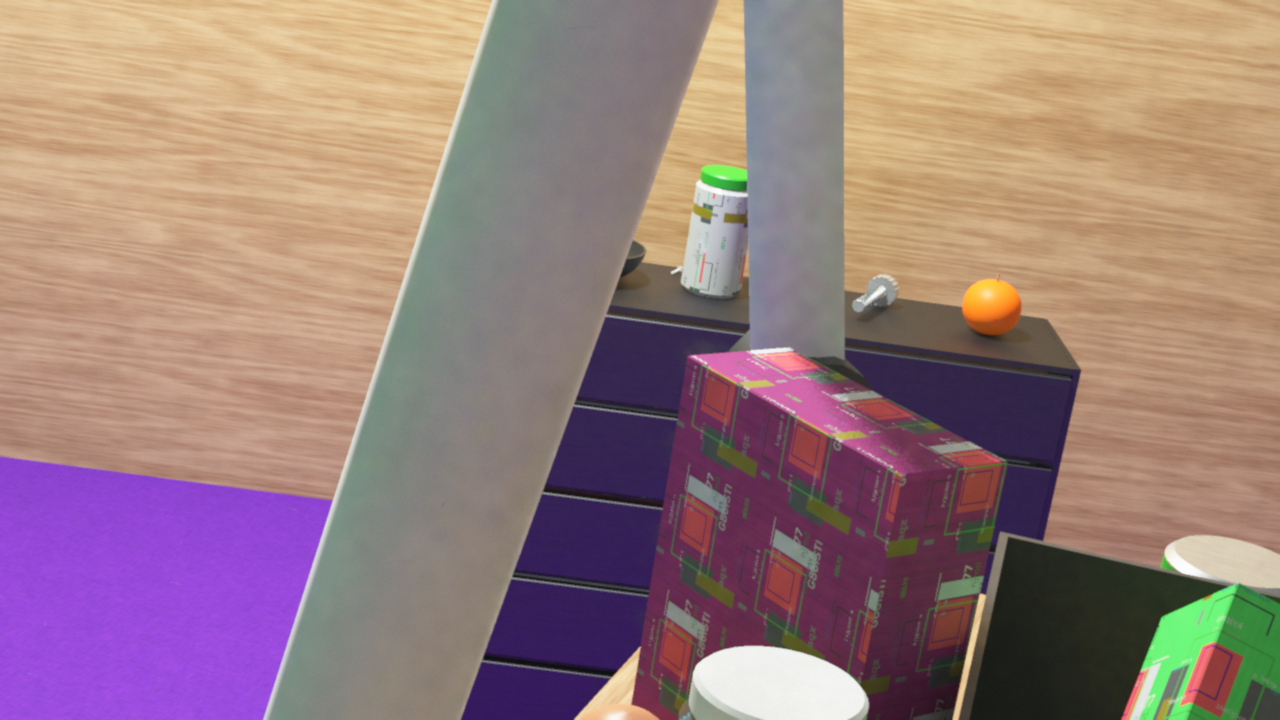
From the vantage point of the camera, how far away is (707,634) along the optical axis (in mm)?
1002

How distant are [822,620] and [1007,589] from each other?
17.3cm

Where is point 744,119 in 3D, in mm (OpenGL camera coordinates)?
(153, 352, -3087)

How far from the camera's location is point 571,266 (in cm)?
53.9

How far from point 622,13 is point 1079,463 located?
284.3 cm

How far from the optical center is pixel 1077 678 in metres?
1.07

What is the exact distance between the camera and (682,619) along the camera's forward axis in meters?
1.02

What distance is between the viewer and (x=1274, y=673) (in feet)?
2.79

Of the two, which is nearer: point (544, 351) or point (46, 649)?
point (544, 351)

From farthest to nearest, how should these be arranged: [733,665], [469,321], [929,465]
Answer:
[929,465]
[733,665]
[469,321]

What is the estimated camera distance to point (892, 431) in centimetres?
93.8

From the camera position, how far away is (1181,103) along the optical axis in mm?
3086

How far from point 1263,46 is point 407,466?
8.943 ft

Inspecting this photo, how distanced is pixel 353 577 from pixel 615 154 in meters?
0.14

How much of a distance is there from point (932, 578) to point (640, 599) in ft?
5.39

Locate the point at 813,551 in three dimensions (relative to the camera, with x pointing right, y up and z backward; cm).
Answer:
(7.7, -8.5, -93.6)

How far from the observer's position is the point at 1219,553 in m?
1.11

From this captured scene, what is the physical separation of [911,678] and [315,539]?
226.5 cm

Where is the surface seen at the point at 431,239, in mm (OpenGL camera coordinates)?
(-54, 31, -547)

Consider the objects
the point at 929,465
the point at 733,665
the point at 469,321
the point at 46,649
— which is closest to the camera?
the point at 469,321

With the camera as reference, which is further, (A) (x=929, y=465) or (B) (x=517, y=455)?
(A) (x=929, y=465)

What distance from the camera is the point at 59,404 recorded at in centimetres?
321.2
